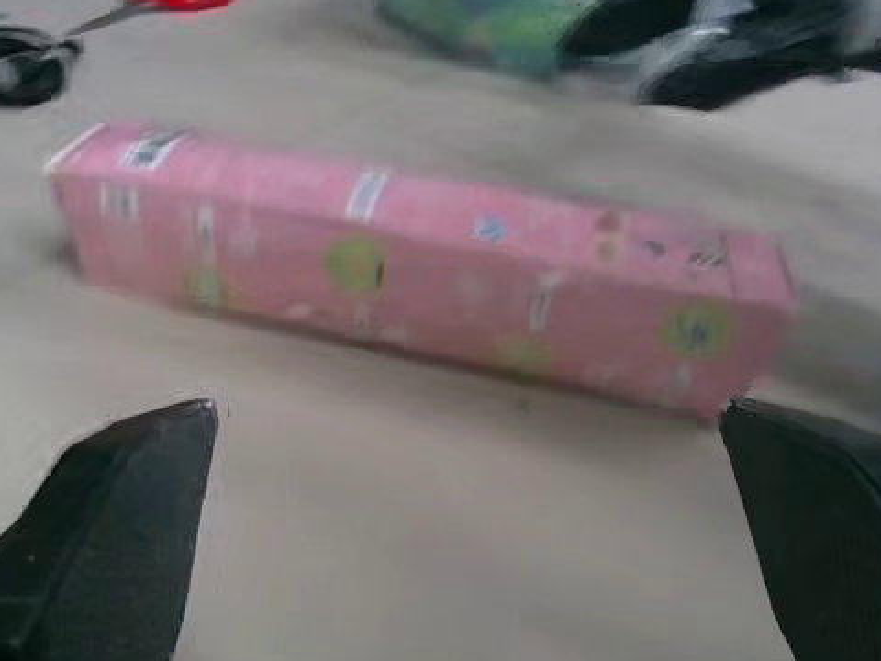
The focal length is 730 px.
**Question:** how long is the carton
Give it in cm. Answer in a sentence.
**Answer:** At full length, the carton measures close to 26.6 cm.

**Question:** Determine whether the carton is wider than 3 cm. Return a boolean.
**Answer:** True

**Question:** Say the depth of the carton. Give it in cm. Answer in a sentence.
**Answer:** From the lens, the carton is about 25.5 cm away.

